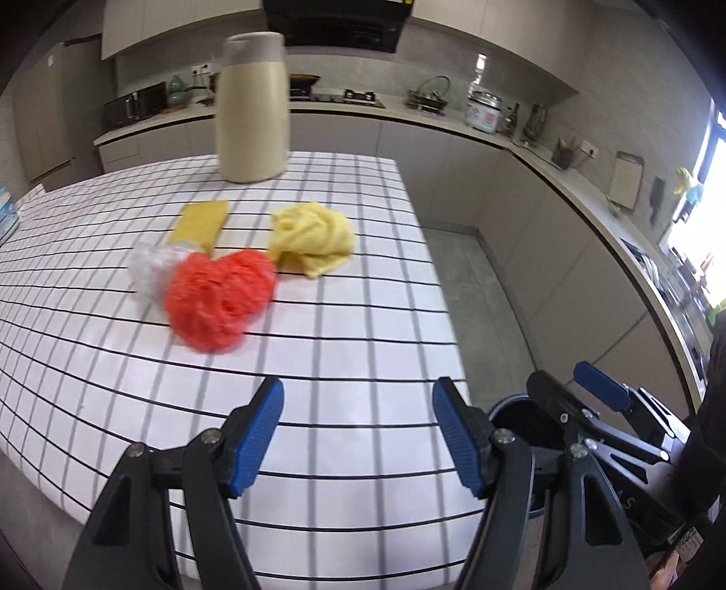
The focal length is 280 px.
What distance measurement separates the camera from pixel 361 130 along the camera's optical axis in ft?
4.475

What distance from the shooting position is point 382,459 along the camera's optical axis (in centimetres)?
17.5

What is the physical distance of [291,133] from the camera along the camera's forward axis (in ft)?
4.446

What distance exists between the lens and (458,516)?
14.8cm

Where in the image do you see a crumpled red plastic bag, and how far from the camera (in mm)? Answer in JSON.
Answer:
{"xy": [220, 300], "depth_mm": 204}

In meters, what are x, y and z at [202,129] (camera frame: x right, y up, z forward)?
(-0.923, 1.095, 1.237)

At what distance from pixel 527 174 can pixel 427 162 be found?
63.8 cm

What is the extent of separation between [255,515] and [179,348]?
0.153 meters

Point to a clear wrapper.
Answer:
(150, 268)

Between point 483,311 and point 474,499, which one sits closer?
point 474,499

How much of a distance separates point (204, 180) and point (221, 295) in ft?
1.110

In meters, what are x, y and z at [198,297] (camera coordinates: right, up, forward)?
(-0.125, 0.009, 0.198)

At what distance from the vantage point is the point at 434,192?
170.3 centimetres

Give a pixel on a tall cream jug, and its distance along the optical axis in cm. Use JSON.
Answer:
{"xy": [252, 109], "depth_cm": 31.2}

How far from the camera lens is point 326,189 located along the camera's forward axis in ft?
1.347

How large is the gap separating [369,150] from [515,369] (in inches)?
58.91

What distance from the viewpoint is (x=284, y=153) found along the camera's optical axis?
0.408 metres

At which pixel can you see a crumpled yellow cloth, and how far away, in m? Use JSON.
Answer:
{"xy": [313, 238], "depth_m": 0.257}

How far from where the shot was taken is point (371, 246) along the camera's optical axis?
0.325 m

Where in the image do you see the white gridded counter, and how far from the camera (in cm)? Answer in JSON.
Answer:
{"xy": [340, 354], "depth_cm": 22.7}

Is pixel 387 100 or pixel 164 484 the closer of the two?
pixel 164 484

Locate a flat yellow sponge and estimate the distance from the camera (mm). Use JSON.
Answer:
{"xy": [202, 223], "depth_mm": 286}

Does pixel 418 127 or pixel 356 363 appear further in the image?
pixel 418 127
